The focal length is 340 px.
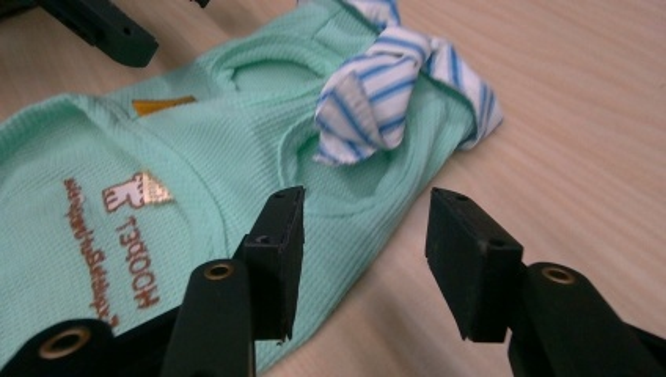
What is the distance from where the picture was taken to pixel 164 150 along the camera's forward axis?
0.551 feet

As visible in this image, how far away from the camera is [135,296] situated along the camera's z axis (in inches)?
5.74

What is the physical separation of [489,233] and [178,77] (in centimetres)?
20.1

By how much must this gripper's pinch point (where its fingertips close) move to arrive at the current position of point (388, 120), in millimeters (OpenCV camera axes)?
(15, -35, 31)

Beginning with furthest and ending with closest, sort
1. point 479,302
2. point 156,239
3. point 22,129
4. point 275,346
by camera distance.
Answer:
point 22,129 → point 156,239 → point 275,346 → point 479,302

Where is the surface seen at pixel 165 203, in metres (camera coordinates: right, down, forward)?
(-0.081, 0.007, 0.166)

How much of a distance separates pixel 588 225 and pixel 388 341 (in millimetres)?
101

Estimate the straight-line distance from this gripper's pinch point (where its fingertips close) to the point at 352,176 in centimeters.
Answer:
5.4

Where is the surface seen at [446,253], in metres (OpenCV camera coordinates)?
(0.029, 0.016, 0.086)

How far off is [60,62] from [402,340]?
0.267m

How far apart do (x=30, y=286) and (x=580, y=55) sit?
1.000ft

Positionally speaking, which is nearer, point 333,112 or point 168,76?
point 333,112

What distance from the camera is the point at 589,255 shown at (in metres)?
0.142

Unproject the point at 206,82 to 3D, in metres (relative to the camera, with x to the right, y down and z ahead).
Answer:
(-0.075, -0.063, 0.204)

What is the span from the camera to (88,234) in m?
0.161

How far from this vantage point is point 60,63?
0.223m

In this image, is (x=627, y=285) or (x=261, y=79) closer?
(x=627, y=285)

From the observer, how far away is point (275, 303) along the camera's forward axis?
72 millimetres

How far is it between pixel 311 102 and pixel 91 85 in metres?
0.147

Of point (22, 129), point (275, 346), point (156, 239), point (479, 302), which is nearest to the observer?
point (479, 302)

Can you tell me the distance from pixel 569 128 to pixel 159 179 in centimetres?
20.7

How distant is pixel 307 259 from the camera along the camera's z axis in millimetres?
147

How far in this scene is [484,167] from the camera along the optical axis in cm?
16.5

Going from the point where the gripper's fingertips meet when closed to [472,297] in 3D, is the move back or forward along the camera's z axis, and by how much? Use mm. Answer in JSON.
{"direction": "back", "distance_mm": 40}

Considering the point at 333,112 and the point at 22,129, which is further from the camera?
the point at 22,129

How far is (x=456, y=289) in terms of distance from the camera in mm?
80

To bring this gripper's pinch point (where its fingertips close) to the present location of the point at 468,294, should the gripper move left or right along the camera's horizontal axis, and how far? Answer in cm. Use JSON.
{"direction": "right", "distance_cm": 2.1}
